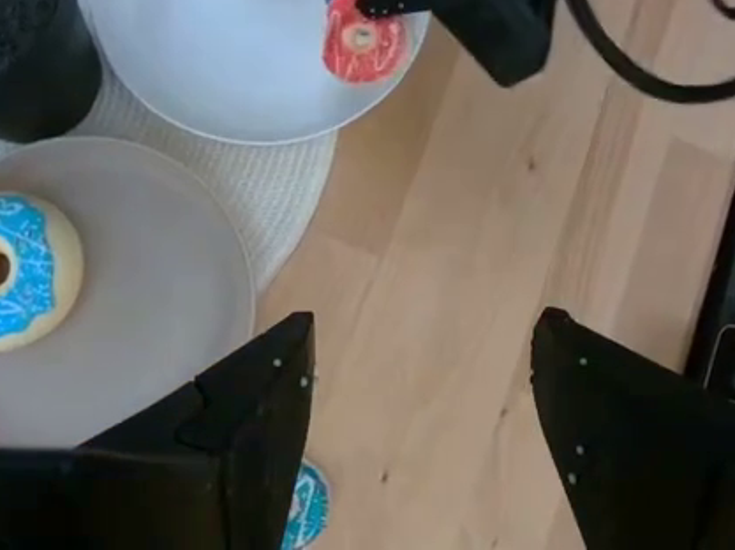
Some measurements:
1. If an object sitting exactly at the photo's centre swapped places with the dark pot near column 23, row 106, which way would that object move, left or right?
left
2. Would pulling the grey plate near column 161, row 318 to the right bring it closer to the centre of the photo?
yes
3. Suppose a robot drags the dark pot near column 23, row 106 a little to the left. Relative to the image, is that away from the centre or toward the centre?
away from the centre
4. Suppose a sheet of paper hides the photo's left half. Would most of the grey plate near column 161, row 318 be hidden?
yes
